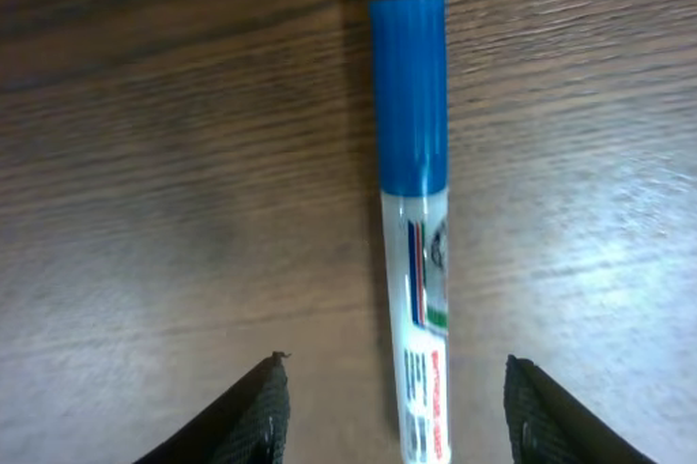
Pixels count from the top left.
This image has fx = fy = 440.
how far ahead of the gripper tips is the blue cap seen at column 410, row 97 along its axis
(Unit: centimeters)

2.0

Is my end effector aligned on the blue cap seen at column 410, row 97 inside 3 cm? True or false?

False

